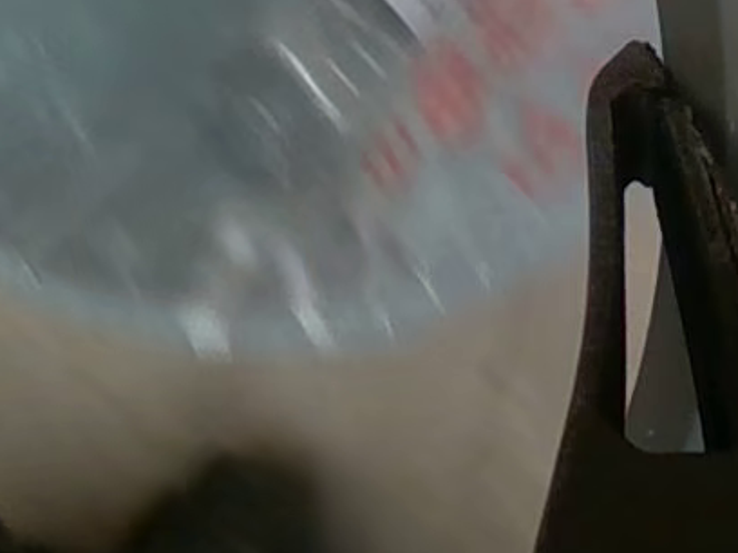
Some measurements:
1. The spot at (113, 387) is how far from the camera? In inches, please. Digits only.
25.4
2. Depth of the spot at (503, 443) from the viewer? In inches, please. Digits only.
23.6
3. What's the camera depth reading for the spot at (6, 452)? In inches, please. Digits only.
26.7
